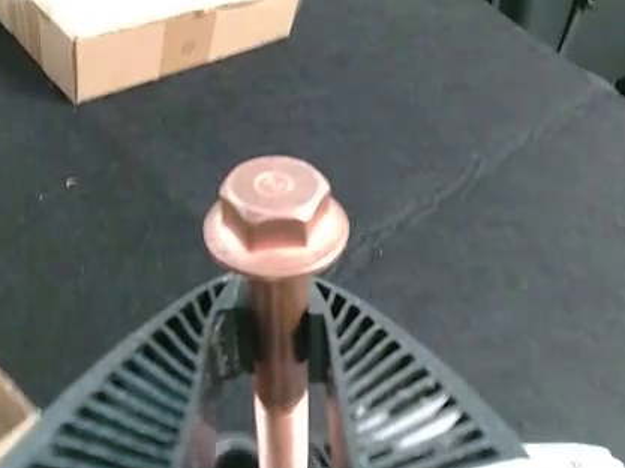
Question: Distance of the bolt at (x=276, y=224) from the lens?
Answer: 10 cm

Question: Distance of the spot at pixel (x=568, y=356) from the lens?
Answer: 40 cm

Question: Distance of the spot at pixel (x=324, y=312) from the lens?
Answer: 11 cm

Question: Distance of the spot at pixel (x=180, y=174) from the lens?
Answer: 45 cm

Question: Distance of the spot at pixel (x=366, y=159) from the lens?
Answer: 50 cm

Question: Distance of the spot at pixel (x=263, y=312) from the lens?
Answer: 12 cm

